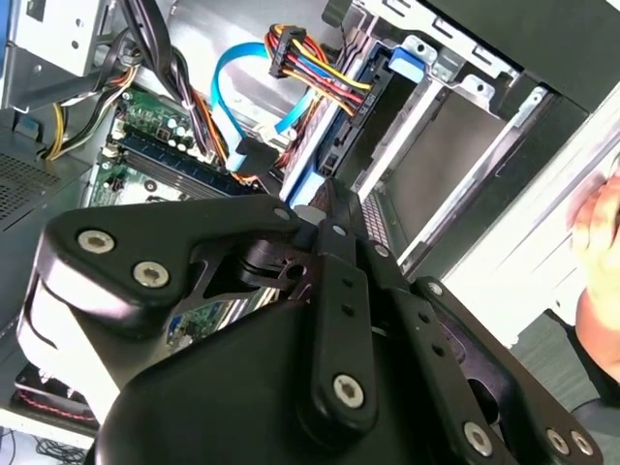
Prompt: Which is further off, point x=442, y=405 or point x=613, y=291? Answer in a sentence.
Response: That's point x=613, y=291.

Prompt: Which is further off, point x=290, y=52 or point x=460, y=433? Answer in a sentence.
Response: That's point x=290, y=52.

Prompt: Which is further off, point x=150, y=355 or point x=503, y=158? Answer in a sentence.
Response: That's point x=503, y=158.

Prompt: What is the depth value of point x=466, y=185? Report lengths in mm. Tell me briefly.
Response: 202 millimeters from the camera.

